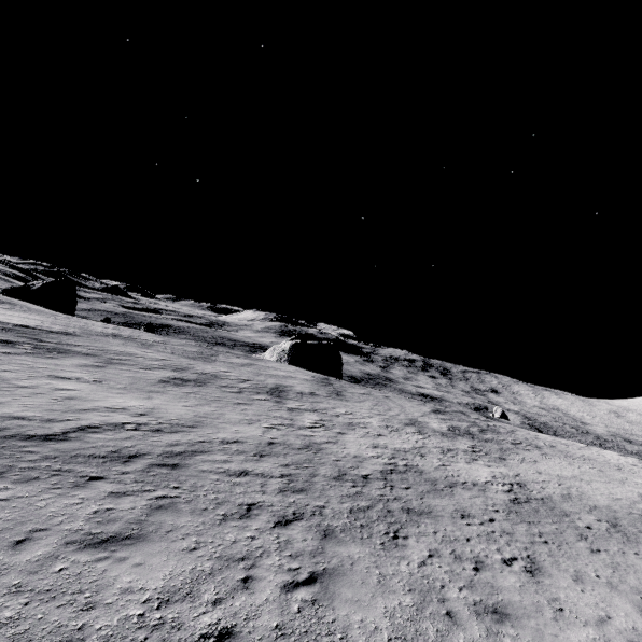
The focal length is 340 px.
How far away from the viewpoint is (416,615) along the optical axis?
6541 millimetres

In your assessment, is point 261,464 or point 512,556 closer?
point 512,556

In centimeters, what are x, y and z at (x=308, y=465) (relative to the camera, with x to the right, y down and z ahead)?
(-50, 574, 1334)

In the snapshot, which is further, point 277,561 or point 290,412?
point 290,412

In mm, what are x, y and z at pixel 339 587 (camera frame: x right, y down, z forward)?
(373, 5420, 6830)

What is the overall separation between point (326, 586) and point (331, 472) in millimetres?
6464

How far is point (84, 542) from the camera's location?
6.44 m

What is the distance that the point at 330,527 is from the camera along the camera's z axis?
9.09m

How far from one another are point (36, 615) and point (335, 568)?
5259 millimetres

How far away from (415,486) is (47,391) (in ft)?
54.0

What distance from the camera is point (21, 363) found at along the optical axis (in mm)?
18911

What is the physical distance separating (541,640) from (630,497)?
60.3ft

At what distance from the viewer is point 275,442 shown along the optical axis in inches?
605

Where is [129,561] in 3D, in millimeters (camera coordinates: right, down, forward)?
(-3532, 4474, 6211)

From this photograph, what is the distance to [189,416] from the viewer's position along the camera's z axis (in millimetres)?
16325

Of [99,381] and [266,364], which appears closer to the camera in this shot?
[99,381]

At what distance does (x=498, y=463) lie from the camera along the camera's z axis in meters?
20.7

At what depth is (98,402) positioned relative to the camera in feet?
50.2

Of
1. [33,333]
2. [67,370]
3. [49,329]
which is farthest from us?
[49,329]

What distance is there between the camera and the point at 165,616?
5.24 meters

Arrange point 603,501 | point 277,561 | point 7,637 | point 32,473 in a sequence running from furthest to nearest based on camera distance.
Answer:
point 603,501
point 32,473
point 277,561
point 7,637

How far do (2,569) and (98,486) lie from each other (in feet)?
10.2

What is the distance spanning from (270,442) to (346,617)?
9.54m
